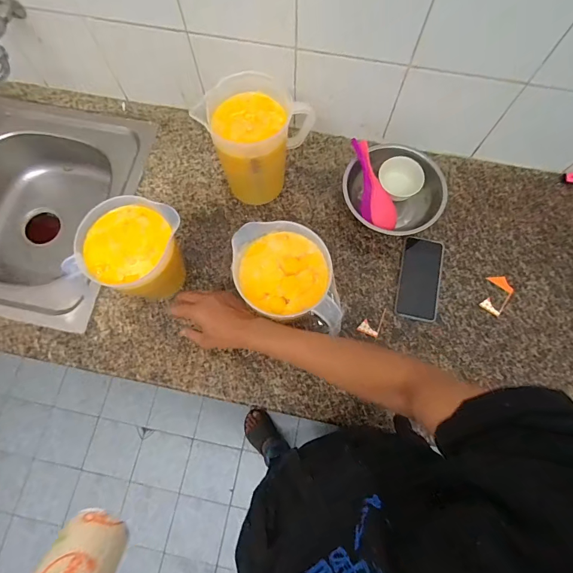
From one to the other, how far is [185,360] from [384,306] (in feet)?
1.311

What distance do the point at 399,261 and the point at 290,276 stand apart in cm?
27.6

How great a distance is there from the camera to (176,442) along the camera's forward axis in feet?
4.621

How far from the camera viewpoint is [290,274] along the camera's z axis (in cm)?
56.9

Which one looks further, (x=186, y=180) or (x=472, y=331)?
(x=186, y=180)

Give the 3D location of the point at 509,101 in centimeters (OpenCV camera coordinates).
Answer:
(41.2, -34.1, 65.9)

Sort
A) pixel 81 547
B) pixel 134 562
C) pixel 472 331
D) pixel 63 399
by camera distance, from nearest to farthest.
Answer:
pixel 81 547 → pixel 472 331 → pixel 134 562 → pixel 63 399

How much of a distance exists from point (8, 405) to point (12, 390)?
0.057m

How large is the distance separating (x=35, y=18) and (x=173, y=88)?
263 millimetres

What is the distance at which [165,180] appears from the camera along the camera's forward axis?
2.574 ft

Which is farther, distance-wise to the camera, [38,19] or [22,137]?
[22,137]

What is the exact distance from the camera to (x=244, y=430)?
1401mm

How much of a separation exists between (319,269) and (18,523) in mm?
1571

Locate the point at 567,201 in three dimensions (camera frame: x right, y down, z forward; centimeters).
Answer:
(60.9, -18.5, 77.4)

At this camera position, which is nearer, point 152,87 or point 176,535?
point 152,87

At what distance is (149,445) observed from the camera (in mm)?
1401

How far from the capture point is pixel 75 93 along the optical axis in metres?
0.851

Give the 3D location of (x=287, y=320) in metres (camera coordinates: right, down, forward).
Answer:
(0.002, 0.051, 0.534)

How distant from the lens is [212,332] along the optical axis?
54.5cm

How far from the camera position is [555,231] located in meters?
0.744

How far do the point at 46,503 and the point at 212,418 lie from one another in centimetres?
67.0

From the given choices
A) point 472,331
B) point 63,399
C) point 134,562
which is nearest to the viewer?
point 472,331

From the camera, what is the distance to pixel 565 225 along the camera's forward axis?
0.747 meters
